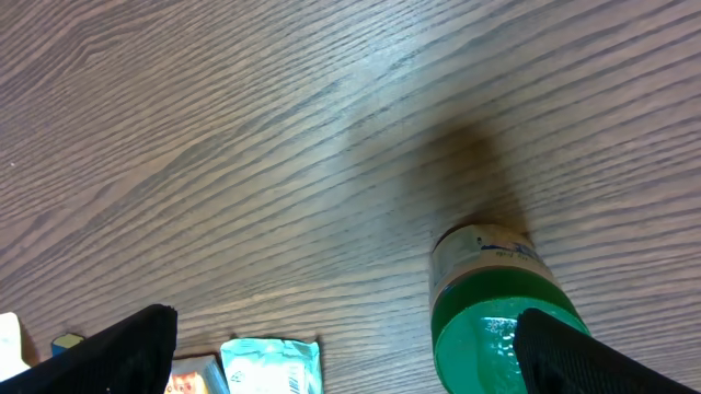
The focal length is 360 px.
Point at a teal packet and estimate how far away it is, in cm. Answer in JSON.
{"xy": [271, 366], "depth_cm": 26.5}
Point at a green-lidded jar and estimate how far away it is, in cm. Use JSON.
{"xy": [493, 279], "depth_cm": 14.6}
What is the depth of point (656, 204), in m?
0.197
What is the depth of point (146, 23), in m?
0.224
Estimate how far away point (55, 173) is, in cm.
27.4
